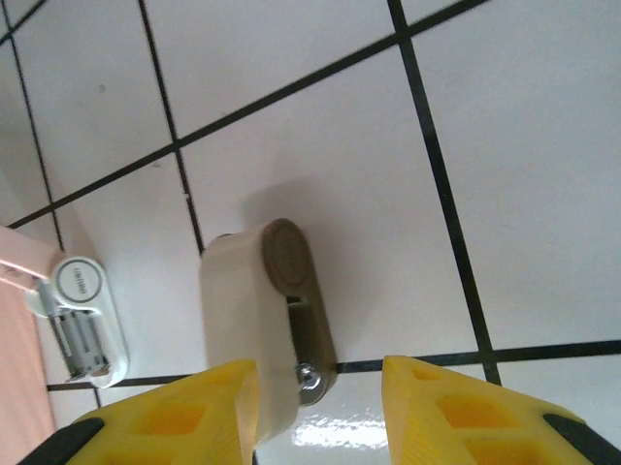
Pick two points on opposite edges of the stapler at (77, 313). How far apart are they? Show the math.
Actual size ≈ 8.1 cm
Opposite edges: (25, 236), (122, 378)
Size in pixels = √((122 − 25)² + (378 − 236)²) = 172 px
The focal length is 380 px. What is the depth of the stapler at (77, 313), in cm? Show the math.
Distance = focal length × actual size / size in pixels = 380 × 8.1 / 172 = 17.9 cm
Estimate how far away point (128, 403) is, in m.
0.069
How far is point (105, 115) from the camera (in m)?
0.182
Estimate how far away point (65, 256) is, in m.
0.181
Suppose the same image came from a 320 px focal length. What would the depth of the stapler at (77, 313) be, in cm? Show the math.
Distance = focal length × actual size / size in pixels = 320 × 8.1 / 172 = 15.1 cm
